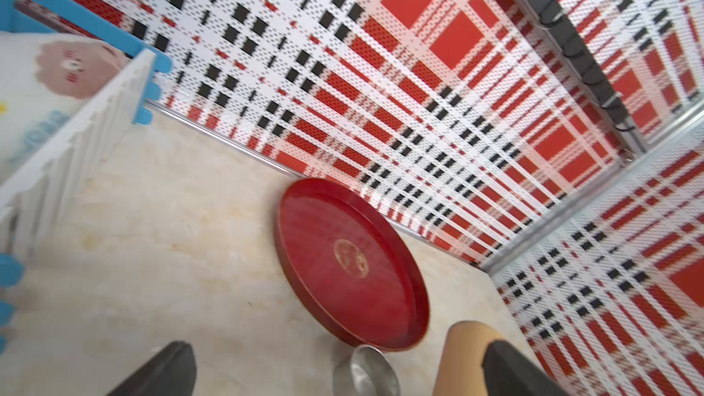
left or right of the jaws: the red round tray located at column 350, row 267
right

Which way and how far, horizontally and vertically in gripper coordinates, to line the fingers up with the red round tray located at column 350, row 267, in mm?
24 mm to the right, then 242 mm down

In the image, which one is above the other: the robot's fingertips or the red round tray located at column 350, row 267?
the red round tray located at column 350, row 267

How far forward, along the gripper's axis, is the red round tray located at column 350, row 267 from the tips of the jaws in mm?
319 mm

